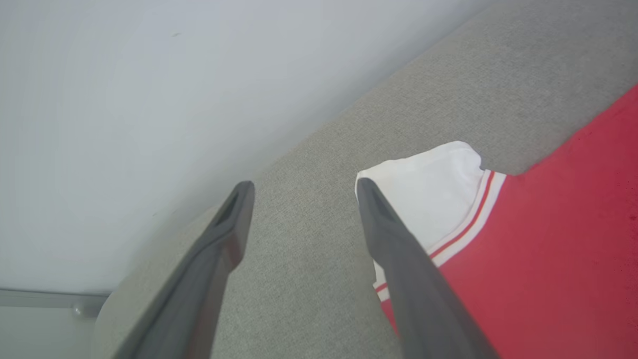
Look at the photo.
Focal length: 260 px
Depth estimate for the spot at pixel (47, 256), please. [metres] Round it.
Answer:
0.49 metres.
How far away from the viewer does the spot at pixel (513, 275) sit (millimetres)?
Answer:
216 millimetres.
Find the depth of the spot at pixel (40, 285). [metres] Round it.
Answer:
0.53 metres.
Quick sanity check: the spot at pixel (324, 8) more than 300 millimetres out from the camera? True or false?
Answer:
True.
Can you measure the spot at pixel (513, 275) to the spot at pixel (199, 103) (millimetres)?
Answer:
455 millimetres.
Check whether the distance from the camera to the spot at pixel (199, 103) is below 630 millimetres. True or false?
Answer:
True.
